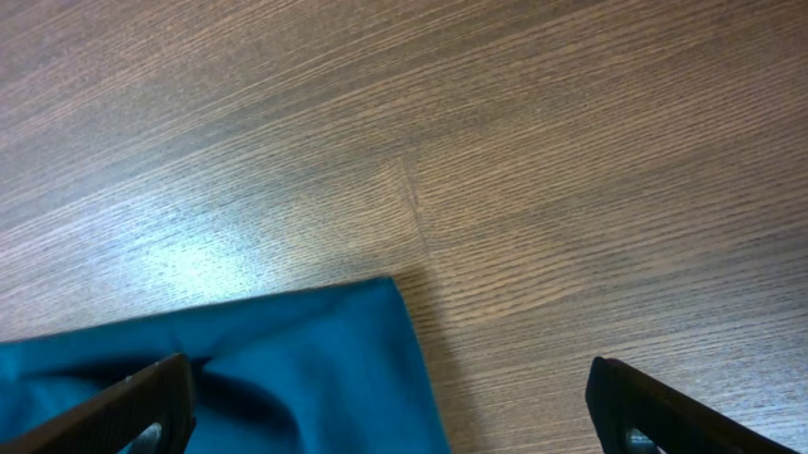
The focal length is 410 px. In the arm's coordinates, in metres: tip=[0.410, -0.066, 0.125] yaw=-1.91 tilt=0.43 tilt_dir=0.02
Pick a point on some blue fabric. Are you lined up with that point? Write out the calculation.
Blue fabric: at (309, 372)
Where the gripper would land: (439, 281)
Offset right in the image ≈ -0.075 m
Offset up in the image ≈ -0.055 m
Image right, in the arm's axes = (cos(yaw), sin(yaw)) = (cos(-1.91), sin(-1.91)) = (-0.333, -0.943)
Image up, in the arm's axes = (-sin(yaw), cos(yaw)) = (0.943, -0.333)
Move = offset right * image right + offset up * image up = -0.075 * (-0.333, -0.943) + (-0.055) * (0.943, -0.333) = (-0.027, 0.089) m
New position = tip + move = (0.410, -0.066) + (-0.027, 0.089) = (0.383, 0.023) m
Distance to move = sqrt((-0.027)^2 + 0.089^2) = 0.093 m
Lined up (within 0.02 m)? 0.093 >= 0.02, so no
